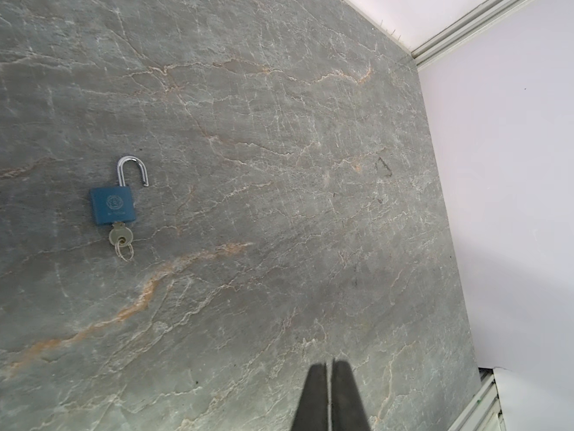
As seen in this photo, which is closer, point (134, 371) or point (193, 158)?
point (134, 371)

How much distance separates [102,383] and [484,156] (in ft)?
2.353

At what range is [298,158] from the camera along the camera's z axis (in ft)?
1.200

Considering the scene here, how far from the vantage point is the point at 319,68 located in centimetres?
43.0

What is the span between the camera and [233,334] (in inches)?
10.63

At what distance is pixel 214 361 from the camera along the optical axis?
0.256 m

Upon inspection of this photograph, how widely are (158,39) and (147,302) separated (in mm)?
219

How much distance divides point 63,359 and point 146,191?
0.386 feet

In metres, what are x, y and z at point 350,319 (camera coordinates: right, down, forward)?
(0.081, 0.122, 0.362)

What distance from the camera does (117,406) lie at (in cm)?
21.4

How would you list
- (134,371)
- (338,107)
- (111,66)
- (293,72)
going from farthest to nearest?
1. (338,107)
2. (293,72)
3. (111,66)
4. (134,371)

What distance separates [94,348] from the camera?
213 millimetres

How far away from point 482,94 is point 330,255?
54.0 centimetres

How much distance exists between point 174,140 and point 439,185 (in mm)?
553

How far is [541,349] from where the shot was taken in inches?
20.81

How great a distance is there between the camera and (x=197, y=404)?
0.792 feet

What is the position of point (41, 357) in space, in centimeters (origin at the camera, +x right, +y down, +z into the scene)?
(-14.6, 8.0, 19.8)

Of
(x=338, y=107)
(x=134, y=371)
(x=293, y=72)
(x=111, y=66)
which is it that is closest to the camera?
(x=134, y=371)

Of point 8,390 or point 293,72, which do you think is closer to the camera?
point 8,390

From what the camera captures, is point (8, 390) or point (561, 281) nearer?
point (8, 390)

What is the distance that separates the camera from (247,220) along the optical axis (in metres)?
0.303

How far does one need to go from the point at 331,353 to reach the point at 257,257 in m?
0.139

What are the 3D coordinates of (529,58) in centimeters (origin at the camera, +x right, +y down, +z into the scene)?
(49.8, -30.1, 54.0)
